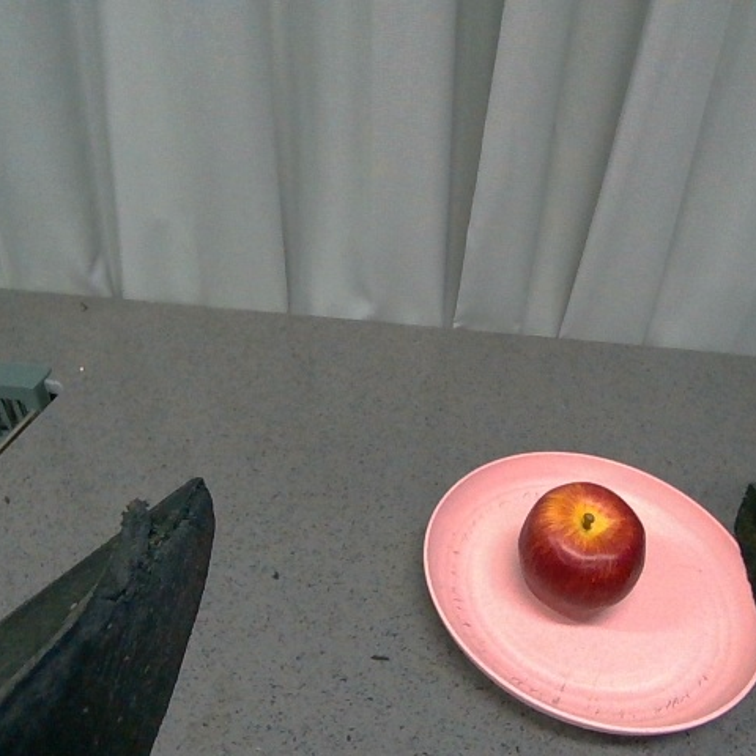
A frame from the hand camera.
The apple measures 7.5 cm across.
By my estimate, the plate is 42.4 cm from the camera.
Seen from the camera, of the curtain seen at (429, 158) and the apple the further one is the curtain.
